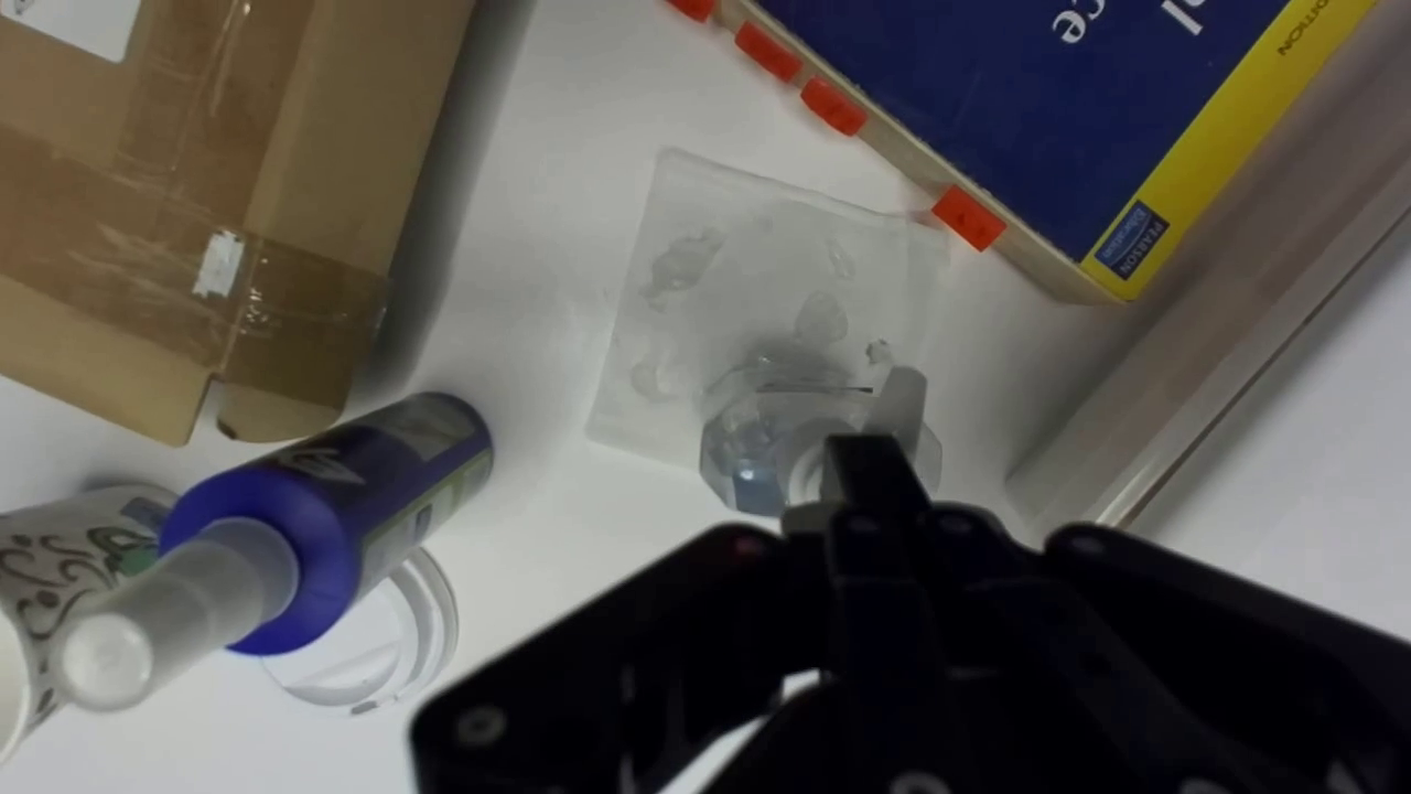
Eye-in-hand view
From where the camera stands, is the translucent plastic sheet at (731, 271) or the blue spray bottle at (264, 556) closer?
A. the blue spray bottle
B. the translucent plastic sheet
A.
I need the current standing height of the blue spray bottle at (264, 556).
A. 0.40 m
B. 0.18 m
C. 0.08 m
B.
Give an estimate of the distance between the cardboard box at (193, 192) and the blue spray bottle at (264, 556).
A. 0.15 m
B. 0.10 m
A.
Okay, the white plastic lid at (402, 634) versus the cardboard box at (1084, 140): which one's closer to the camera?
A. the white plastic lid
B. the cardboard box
B.
